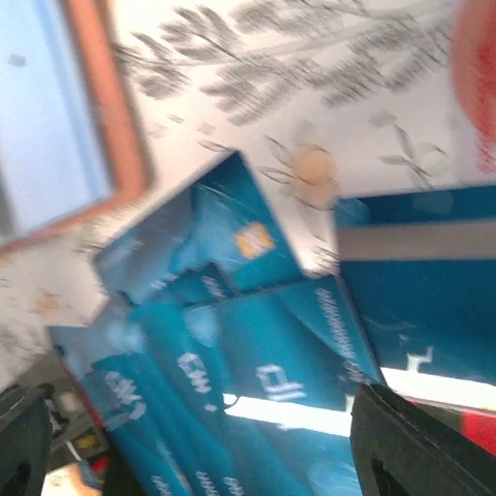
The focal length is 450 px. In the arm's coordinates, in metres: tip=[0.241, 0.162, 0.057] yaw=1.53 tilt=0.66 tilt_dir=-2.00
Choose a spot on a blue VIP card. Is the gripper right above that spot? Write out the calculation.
Blue VIP card: at (214, 226)
Where the gripper would land: (298, 338)
Gap right in the image ≈ -0.031 m
Gap up in the image ≈ 0.031 m
Image right, in the arm's axes = (cos(yaw), sin(yaw)) = (cos(1.53), sin(1.53)) = (0.041, 0.999)
Image up, in the arm's axes = (-sin(yaw), cos(yaw)) = (-0.999, 0.041)
Move = gap right · image right + gap up · image up = -0.031 · (0.041, 0.999) + 0.031 · (-0.999, 0.041) = (-0.032, -0.030) m
Goal = tip + move = (0.241, 0.162) + (-0.032, -0.030) = (0.209, 0.132) m
Distance to move = √((-0.032)² + (-0.030)²) = 0.044 m
Lined up (within 0.02 m)? 0.044 ≥ 0.02, so no
